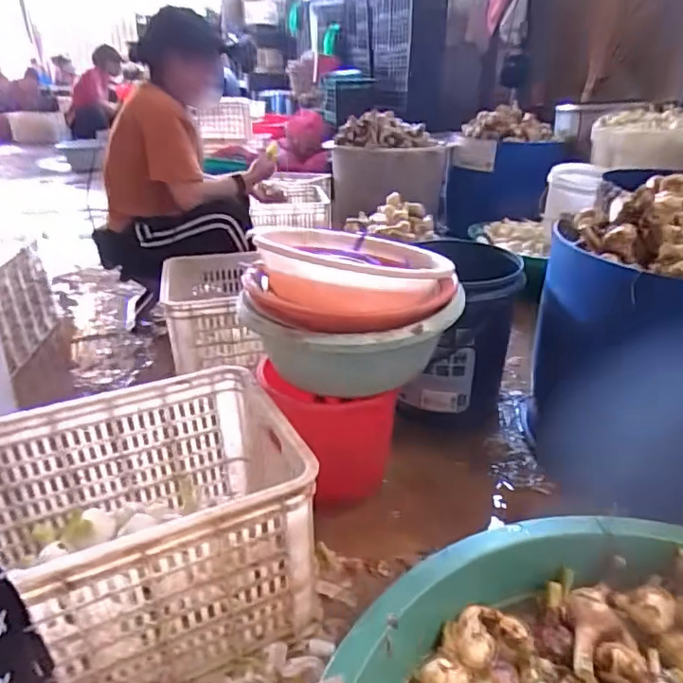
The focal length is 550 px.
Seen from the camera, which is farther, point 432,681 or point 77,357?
point 77,357

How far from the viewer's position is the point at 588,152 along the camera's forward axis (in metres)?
2.221

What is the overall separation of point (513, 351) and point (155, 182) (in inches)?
46.40

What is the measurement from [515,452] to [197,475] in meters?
0.679

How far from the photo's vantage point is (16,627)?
19.81 inches

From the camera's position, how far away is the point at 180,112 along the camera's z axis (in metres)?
1.690

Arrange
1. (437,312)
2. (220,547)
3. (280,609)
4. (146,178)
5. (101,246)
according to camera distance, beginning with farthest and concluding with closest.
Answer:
(101,246), (146,178), (437,312), (280,609), (220,547)

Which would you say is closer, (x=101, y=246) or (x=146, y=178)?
(x=146, y=178)

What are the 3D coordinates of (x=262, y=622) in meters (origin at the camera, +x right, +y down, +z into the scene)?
(-0.111, 0.400, 0.769)

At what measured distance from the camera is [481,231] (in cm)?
228.7

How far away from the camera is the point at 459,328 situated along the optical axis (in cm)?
115.5

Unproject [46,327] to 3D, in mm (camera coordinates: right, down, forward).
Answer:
(-1020, -48, 1935)

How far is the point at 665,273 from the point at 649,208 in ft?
0.540

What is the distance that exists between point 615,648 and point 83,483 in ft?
2.714

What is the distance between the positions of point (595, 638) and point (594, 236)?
69.0 centimetres

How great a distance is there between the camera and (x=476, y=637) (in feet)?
2.093

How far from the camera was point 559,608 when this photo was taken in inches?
26.81

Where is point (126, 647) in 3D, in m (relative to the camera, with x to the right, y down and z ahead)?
(-0.266, 0.380, 0.676)

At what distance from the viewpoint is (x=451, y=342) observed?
1176 mm

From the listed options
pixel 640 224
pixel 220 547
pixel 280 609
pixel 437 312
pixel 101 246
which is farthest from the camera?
pixel 101 246

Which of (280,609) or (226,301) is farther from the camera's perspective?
(226,301)

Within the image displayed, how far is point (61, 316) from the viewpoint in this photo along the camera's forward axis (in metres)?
2.015

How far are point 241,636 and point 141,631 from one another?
14.8cm
